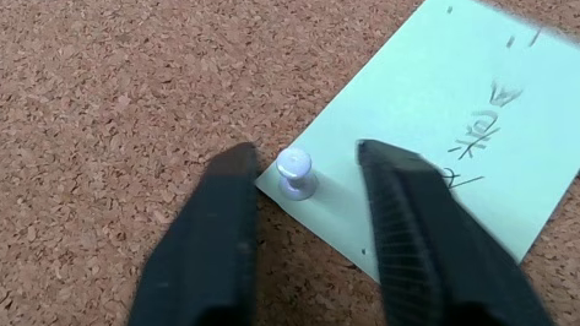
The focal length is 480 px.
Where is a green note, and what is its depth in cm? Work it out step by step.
Pixel: (504, 102)
Edges: (365, 65), (553, 208)
Size in the image = √((553 − 365)² + (208 − 65)²) = 236 px
True size ≈ 5.1 cm
Depth = focal length × true size / size in the image = 480 × 5.1 / 236 = 10.4 cm
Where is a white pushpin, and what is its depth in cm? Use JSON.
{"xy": [294, 163], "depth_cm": 9.3}
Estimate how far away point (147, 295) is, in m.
0.063
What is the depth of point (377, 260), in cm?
9.1
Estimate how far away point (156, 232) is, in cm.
9.9
